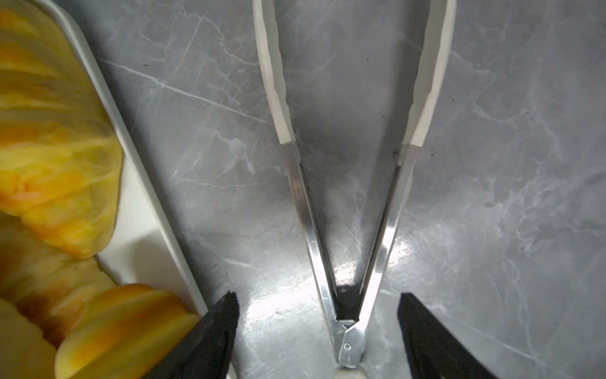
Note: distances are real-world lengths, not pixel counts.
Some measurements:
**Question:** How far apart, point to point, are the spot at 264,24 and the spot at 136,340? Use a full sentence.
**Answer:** The Euclidean distance from the spot at 264,24 to the spot at 136,340 measures 17.9cm.

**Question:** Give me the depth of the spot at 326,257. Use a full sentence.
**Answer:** The picture puts the spot at 326,257 at a depth of 14.9cm.

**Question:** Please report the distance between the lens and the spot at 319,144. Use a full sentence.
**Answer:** Relative to the camera, the spot at 319,144 sits at a depth of 14.3cm.

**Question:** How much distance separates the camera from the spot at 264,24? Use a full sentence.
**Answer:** The spot at 264,24 has a depth from the camera of 12.7cm.

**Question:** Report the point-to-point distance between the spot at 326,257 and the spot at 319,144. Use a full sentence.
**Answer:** The straight-line distance between the spot at 326,257 and the spot at 319,144 is 7.3cm.

